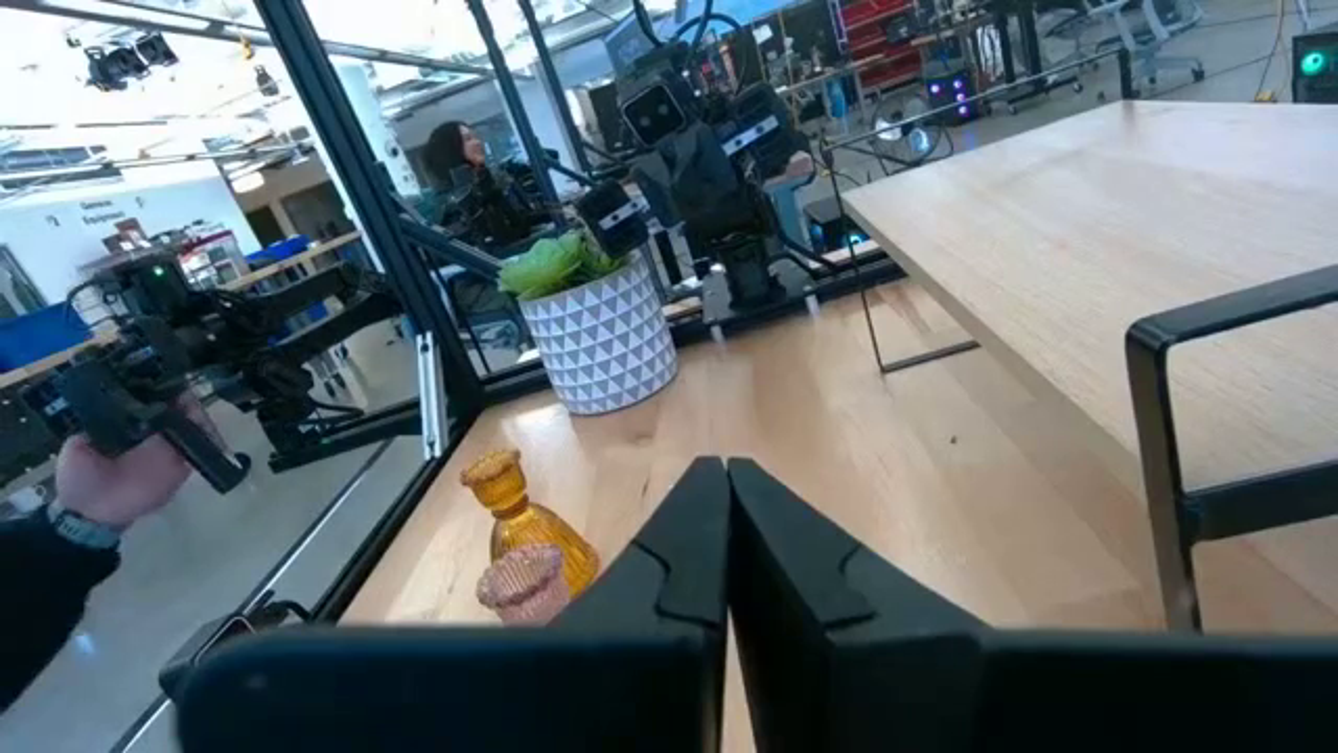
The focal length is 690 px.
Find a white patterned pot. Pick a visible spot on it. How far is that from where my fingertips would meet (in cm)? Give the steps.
Where the fingertips would meet: at (734, 492), depth ≈ 10.9 cm
White patterned pot: at (596, 325), depth ≈ 62.4 cm
Forward = object depth - fingertip depth = 62.4 - 10.9 = 51.5 cm
Right of the fingertips ≈ -7.5 cm
Down from the fingertips ≈ -6.5 cm
Straight-line distance = √(forward² + right² + down²) = √(51.5² + (-7.5)² + (-6.5)²) = 52.4 cm
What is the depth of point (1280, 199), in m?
0.23
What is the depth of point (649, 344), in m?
0.65
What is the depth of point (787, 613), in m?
0.07
